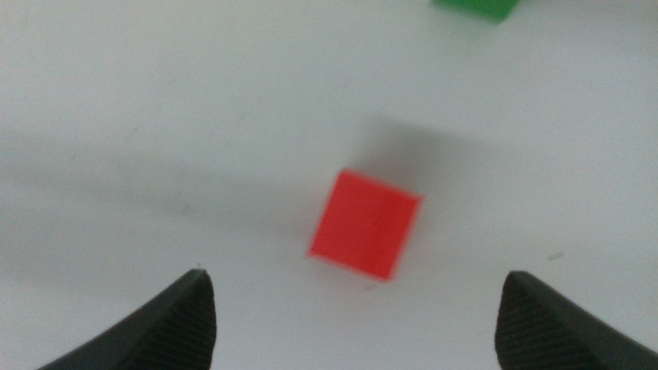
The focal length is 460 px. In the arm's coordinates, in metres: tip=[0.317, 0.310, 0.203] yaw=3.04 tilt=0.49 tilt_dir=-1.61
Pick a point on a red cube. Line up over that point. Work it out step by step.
Red cube: pixel (366, 222)
Going straight down, the gripper lands at: (349, 271)
Gap right in the image ≈ 0.007 m
Gap up in the image ≈ 0.027 m
Image right, in the arm's axes = (cos(yaw), sin(yaw)) = (cos(3.04), sin(3.04)) = (-0.995, 0.101)
Image up, in the arm's axes = (-sin(yaw), cos(yaw)) = (-0.101, -0.995)
Move = gap right * image right + gap up * image up = 0.007 * (-0.995, 0.101) + 0.027 * (-0.101, -0.995) = (-0.010, -0.026) m
Goal = tip + move = (0.317, 0.310) + (-0.010, -0.026) = (0.307, 0.284) m
Length of the move = sqrt((-0.010)^2 + (-0.026)^2) = 0.028 m
Lined up already (within 0.02 m)? 0.028 >= 0.02, so no
